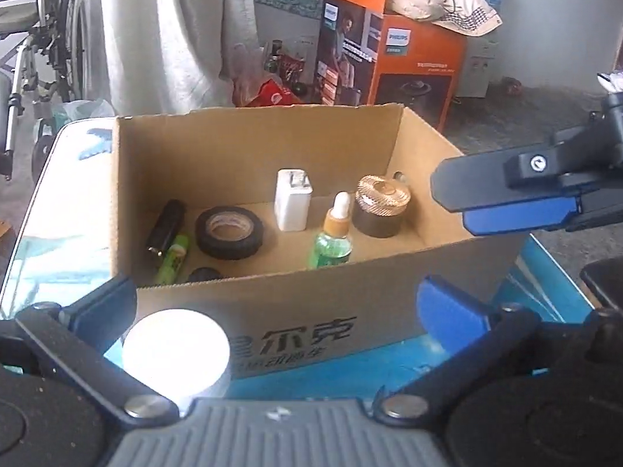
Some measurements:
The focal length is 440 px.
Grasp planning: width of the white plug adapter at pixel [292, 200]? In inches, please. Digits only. 1.4
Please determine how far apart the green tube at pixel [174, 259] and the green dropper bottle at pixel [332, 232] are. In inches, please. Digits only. 5.7
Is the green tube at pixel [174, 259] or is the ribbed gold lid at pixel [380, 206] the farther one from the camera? ribbed gold lid
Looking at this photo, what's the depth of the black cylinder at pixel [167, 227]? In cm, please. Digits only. 41.6
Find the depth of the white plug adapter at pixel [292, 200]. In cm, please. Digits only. 43.7
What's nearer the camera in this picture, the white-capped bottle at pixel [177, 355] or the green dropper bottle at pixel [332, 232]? white-capped bottle
